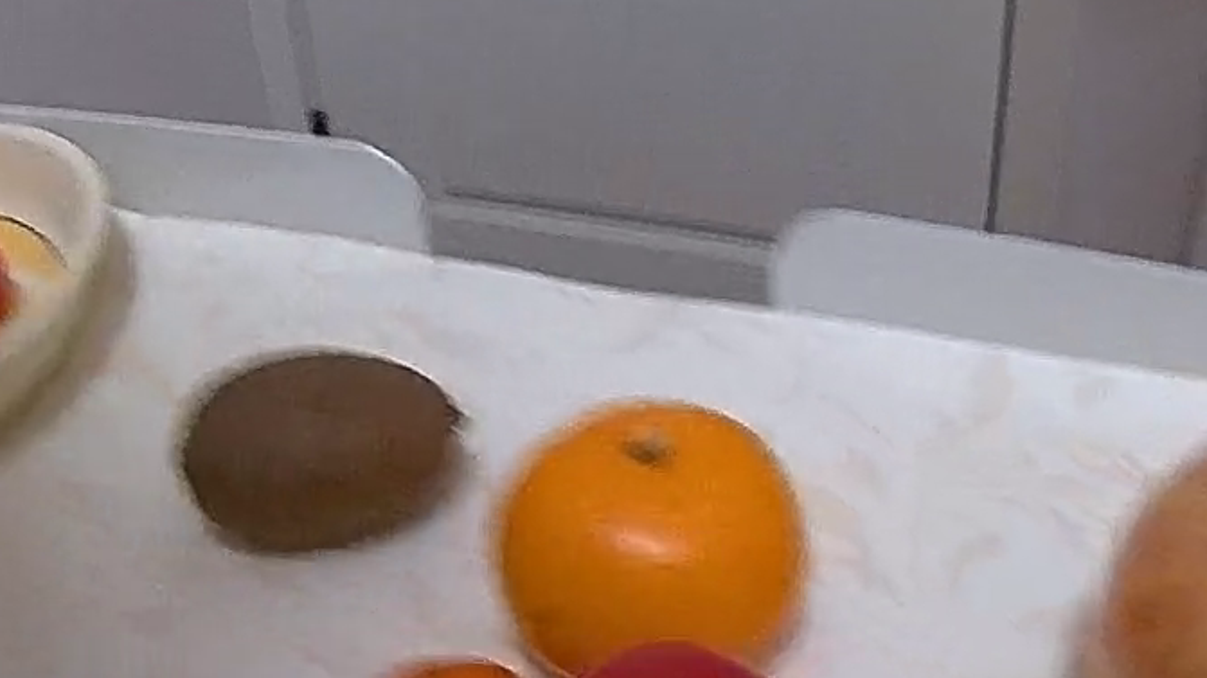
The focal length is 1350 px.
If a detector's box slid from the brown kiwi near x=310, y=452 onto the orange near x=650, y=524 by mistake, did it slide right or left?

Right

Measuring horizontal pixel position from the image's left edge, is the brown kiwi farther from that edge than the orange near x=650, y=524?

No

